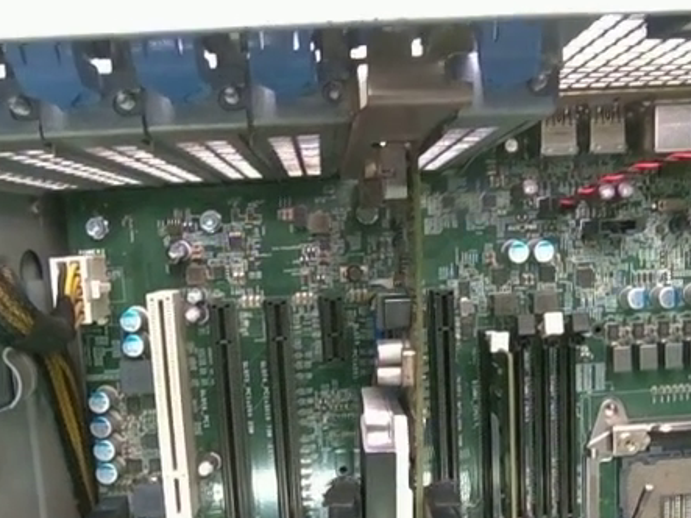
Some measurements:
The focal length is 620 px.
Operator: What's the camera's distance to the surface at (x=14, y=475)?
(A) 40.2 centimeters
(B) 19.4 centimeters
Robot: (B)
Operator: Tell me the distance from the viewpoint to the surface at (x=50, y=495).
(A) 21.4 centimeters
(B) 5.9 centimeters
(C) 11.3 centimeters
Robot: (A)
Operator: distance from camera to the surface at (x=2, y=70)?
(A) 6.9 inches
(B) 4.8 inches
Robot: (B)
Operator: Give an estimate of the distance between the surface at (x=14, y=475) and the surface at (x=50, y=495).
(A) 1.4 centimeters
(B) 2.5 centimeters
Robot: (B)
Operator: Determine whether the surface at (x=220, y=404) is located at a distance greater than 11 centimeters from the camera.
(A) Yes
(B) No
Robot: (A)
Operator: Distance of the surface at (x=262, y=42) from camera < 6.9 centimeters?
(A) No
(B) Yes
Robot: (A)
